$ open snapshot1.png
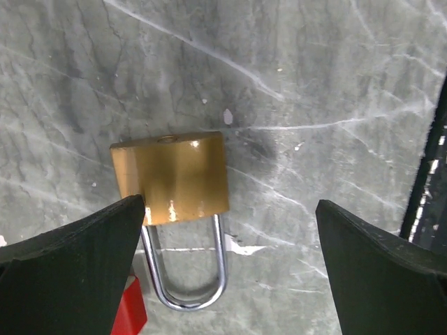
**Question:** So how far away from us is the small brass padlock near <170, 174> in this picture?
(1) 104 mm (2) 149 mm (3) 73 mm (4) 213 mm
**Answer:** (2) 149 mm

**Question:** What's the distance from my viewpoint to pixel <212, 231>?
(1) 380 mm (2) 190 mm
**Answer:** (2) 190 mm

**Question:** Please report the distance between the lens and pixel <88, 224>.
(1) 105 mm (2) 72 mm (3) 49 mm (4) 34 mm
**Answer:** (1) 105 mm

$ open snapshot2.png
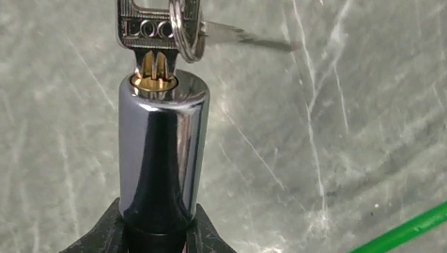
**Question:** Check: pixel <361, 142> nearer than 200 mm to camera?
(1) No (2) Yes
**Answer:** (1) No

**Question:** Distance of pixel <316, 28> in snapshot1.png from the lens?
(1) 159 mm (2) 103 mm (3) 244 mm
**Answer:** (1) 159 mm

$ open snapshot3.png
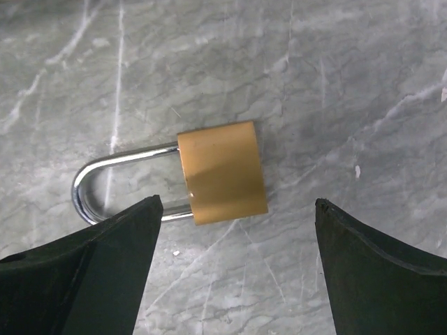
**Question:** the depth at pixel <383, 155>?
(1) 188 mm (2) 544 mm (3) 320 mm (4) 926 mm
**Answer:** (1) 188 mm

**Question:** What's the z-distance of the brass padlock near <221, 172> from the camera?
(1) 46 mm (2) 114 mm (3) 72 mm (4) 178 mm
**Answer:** (4) 178 mm

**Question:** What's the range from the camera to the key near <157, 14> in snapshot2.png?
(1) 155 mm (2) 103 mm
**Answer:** (2) 103 mm

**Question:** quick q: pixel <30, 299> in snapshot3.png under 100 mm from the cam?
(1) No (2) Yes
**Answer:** (2) Yes

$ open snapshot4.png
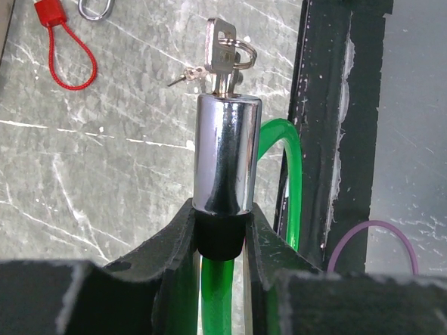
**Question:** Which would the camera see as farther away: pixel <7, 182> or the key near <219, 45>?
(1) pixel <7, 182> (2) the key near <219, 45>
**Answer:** (1) pixel <7, 182>

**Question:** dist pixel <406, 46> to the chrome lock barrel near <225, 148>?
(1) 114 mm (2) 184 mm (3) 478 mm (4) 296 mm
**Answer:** (3) 478 mm

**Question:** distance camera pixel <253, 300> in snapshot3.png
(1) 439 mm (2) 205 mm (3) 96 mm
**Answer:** (2) 205 mm

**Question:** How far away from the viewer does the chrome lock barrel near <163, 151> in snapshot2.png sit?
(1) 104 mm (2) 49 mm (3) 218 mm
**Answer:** (1) 104 mm

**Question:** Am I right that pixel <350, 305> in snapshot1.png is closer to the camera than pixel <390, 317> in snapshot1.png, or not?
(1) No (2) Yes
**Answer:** (1) No

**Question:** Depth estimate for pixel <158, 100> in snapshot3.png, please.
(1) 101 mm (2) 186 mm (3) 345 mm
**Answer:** (2) 186 mm

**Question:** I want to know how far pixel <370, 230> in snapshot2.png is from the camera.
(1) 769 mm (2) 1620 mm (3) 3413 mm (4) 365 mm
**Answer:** (4) 365 mm

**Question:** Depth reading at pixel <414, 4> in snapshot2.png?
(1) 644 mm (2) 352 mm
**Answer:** (2) 352 mm

